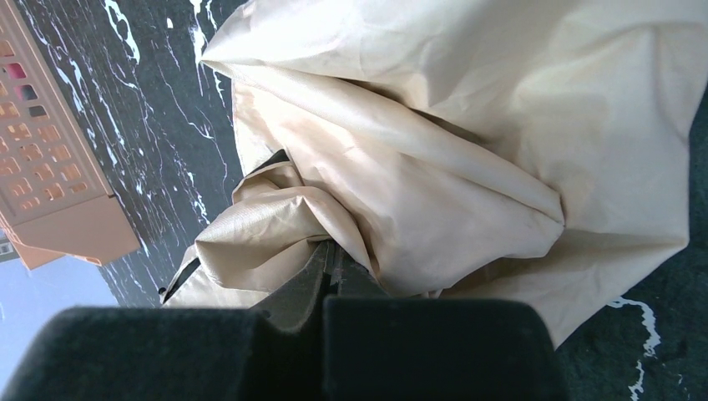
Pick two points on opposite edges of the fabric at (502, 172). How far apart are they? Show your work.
Physical size ≈ 13.2 cm
Edge pixels: (255, 172), (686, 172)
Size in the image = 686 - 255 = 431 px
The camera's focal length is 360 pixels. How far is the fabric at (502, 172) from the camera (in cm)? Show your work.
Distance from the camera = focal length × physical size / size in the image = 360 × 13.2 / 431 = 11.0 cm
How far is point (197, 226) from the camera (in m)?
0.277
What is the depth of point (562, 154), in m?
0.093
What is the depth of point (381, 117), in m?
0.108
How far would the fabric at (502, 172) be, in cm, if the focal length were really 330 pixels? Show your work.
Distance from the camera = focal length × physical size / size in the image = 330 × 13.2 / 431 = 10.1 cm
